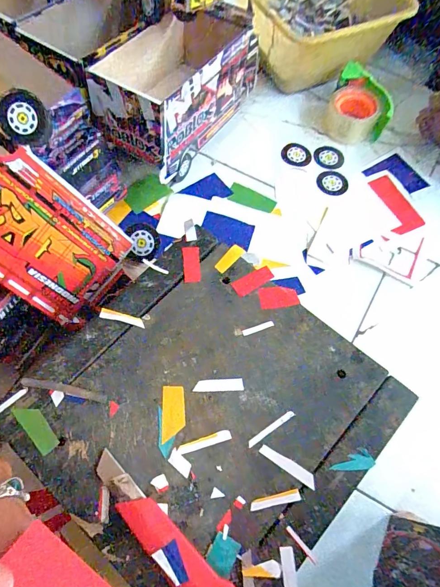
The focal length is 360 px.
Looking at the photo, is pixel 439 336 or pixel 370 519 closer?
pixel 370 519

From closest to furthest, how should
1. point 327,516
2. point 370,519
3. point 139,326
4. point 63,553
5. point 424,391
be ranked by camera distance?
point 63,553, point 327,516, point 139,326, point 370,519, point 424,391

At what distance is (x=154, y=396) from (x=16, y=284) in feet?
0.730

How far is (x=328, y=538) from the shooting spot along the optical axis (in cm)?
45.8

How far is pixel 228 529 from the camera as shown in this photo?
269mm

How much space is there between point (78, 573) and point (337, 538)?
0.444 meters

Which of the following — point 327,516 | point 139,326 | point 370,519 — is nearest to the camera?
point 327,516

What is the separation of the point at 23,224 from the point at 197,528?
353 millimetres

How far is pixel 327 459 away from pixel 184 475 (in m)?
0.121

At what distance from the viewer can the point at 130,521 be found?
0.846ft

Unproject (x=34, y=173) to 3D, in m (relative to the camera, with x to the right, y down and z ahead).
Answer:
(-0.200, -0.126, 0.385)

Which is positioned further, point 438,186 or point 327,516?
point 438,186

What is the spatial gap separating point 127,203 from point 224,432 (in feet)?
1.479

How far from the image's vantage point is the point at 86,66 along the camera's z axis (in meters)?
0.522

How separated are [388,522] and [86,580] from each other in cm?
46.3

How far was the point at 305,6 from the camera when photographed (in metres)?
0.819

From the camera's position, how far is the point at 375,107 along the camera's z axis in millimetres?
707

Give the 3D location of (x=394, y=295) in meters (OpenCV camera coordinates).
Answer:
(0.273, 0.008, 0.615)

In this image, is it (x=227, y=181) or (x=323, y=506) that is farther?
(x=227, y=181)

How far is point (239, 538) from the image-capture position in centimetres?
26.6

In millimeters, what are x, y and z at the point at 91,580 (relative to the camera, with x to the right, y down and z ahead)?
(-50, 111, 123)

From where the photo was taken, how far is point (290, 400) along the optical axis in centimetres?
32.4

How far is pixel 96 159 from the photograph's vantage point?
0.548 m
